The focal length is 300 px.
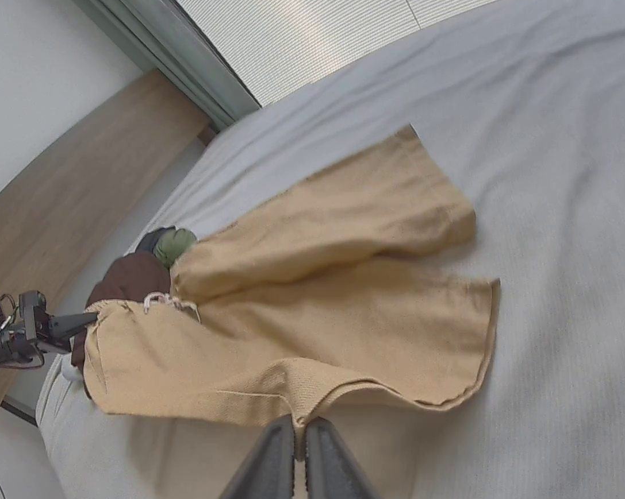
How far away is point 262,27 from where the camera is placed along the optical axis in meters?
1.106

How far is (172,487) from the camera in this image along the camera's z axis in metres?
0.234

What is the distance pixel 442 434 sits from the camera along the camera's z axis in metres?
0.161

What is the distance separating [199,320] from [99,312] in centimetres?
14.9

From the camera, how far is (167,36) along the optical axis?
1.049 meters

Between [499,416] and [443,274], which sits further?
[443,274]

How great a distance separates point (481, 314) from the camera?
0.195 meters

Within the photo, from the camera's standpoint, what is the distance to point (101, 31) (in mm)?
1047

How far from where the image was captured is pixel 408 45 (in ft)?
2.536

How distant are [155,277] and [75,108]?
0.975 metres

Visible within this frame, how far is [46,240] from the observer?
0.775 m

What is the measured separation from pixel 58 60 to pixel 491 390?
5.415ft

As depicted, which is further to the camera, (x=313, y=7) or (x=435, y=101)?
(x=313, y=7)

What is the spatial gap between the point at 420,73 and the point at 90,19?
1.547 metres

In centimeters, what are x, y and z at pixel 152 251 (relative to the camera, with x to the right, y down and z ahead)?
(-37.0, 0.2, 63.8)

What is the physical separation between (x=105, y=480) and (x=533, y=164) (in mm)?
642

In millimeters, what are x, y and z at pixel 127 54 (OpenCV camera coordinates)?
(-888, -964, 1152)

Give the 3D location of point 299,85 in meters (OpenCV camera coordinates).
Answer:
(-0.055, -0.755, 1.282)

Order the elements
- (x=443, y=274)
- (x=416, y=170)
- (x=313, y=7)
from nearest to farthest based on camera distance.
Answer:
(x=443, y=274) → (x=416, y=170) → (x=313, y=7)

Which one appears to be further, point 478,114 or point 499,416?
point 478,114

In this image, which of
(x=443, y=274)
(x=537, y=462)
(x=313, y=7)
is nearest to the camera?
(x=537, y=462)

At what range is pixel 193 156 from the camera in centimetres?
133.7

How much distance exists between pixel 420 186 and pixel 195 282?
305 mm
